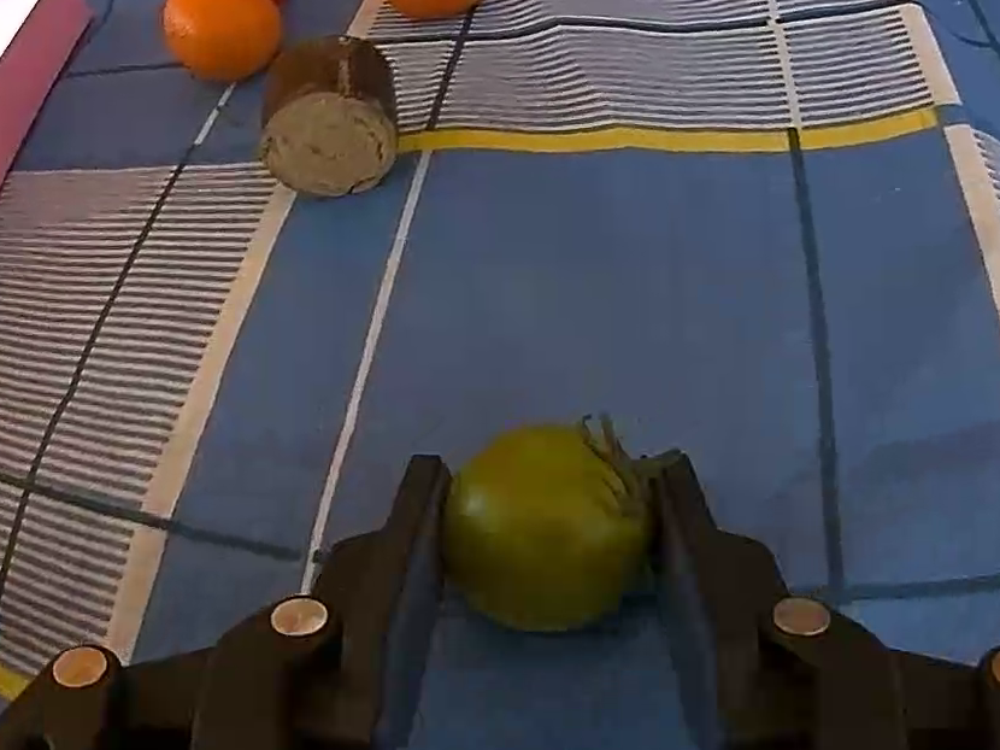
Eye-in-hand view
- Does the green fruit located at column 543, row 544 measure less than 73 mm in width? True or false?
- True.
- Horizontal direction for moving the green fruit located at column 543, row 544 to the brown chunk? (left/right)
- Left.
- Look at the green fruit located at column 543, row 544. Is the brown chunk closer to the camera than that, or farther?
- Farther.
- In the picture, does the path from the brown chunk to the green fruit located at column 543, row 544 go down or up?
- Down.
